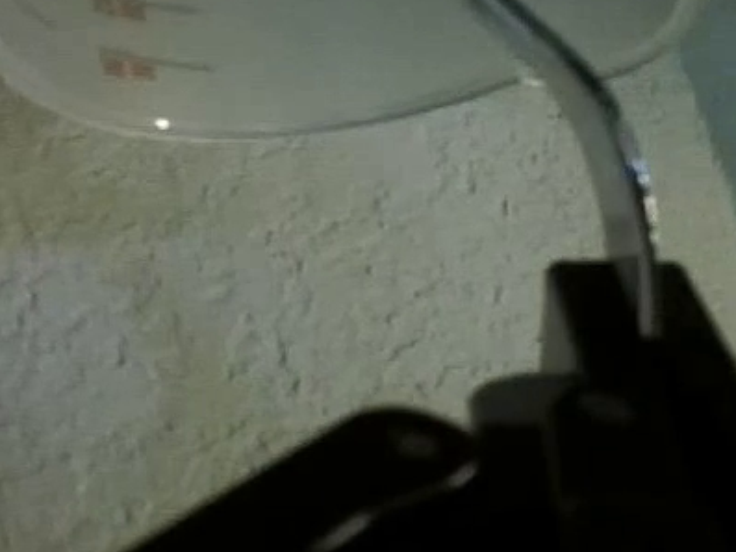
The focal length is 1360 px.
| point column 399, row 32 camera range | 21 centimetres |
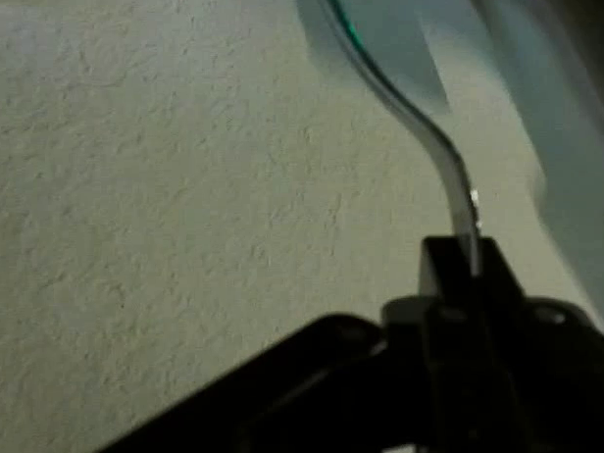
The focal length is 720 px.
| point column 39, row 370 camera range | 29 centimetres |
